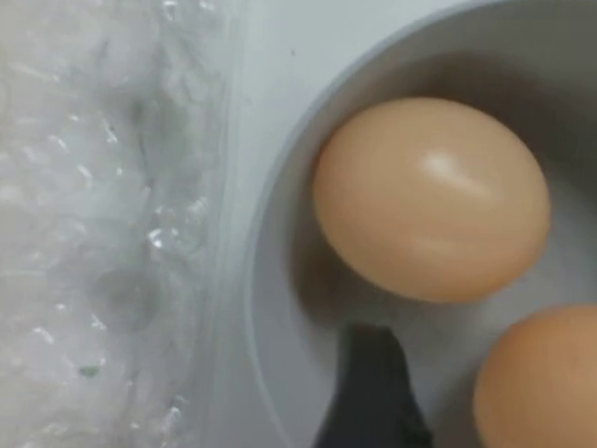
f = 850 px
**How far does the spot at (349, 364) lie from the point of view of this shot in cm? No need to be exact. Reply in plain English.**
Looks like 10 cm.

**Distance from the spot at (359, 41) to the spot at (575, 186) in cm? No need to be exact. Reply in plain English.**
Close to 6 cm.

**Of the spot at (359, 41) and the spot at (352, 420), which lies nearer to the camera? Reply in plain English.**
That's the spot at (352, 420).

